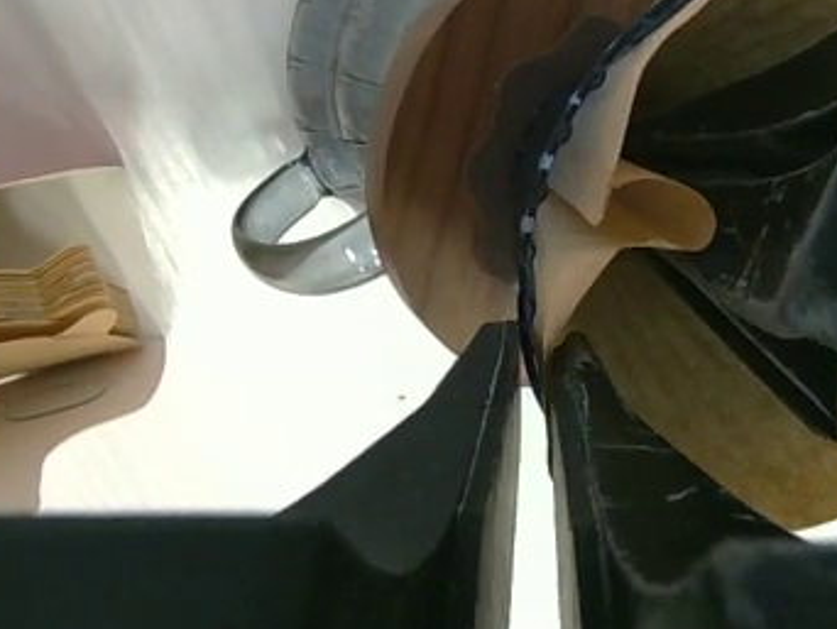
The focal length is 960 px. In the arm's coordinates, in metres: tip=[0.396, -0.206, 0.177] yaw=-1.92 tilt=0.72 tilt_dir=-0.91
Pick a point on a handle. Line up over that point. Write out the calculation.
Handle: pixel (331, 263)
Where the gripper would land: (438, 270)
Gap right in the image ≈ -0.003 m
Gap up in the image ≈ -0.024 m
Image right, in the arm's axes = (cos(yaw), sin(yaw)) = (cos(-1.92), sin(-1.92)) = (-0.342, -0.940)
Image up, in the arm's axes = (-sin(yaw), cos(yaw)) = (0.940, -0.342)
Move = gap right × image right + gap up × image up = -0.003 × (-0.342, -0.940) + (-0.024) × (0.940, -0.342) = (-0.022, 0.011) m
New position = tip + move = (0.396, -0.206) + (-0.022, 0.011) = (0.374, -0.195) m
Distance to move = √((-0.022)² + 0.011²) = 0.025 m
Already lined up (within 0.02 m)? 0.025 ≥ 0.02, so no
